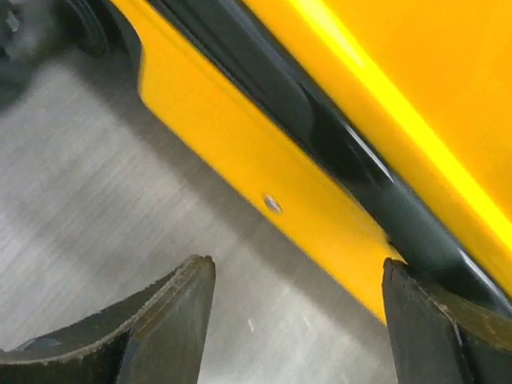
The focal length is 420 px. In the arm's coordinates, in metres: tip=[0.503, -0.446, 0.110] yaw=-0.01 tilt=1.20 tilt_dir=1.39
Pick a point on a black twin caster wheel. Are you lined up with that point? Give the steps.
Black twin caster wheel: at (14, 37)
Going straight down, the gripper lands at: (238, 287)
Gap right in the picture ≈ -0.108 m
Gap up in the picture ≈ 0.089 m
Picture right, in the arm's axes = (cos(yaw), sin(yaw)) = (cos(-0.01), sin(-0.01)) = (1.000, -0.010)
Picture up, in the arm's axes = (-sin(yaw), cos(yaw)) = (0.010, 1.000)
Move = gap right · picture right + gap up · picture up = -0.108 · (1.000, -0.010) + 0.089 · (0.010, 1.000) = (-0.107, 0.090) m
Target = tip + move = (0.503, -0.446) + (-0.107, 0.090) = (0.396, -0.356) m
Distance to move = √((-0.107)² + 0.090²) = 0.140 m
Lined up (within 0.02 m)? 0.140 ≥ 0.02, so no
